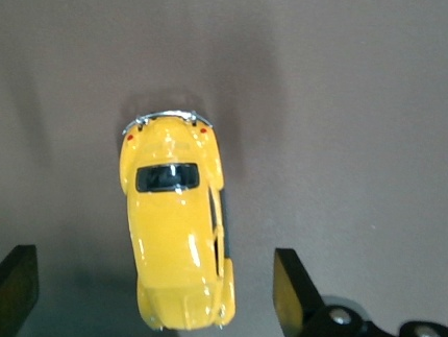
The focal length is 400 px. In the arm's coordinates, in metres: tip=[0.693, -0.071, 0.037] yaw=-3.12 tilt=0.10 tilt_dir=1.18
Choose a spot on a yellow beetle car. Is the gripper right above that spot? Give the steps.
Yellow beetle car: at (174, 223)
Where the gripper would land: (160, 251)
Error right in the picture ≈ 0.006 m
Error up in the picture ≈ 0.012 m
Picture right, in the arm's axes = (cos(yaw), sin(yaw)) = (cos(-3.12), sin(-3.12)) = (-1.000, -0.022)
Picture up, in the arm's axes = (-sin(yaw), cos(yaw)) = (0.022, -1.000)
Move = error right × picture right + error up × picture up = 0.006 × (-1.000, -0.022) + 0.012 × (0.022, -1.000) = (-0.006, -0.012) m
Goal = tip + move = (0.693, -0.071) + (-0.006, -0.012) = (0.687, -0.083) m
Distance to move = √((-0.006)² + (-0.012)²) = 0.013 m
Lined up (within 0.02 m)? 0.013 < 0.02, so yes
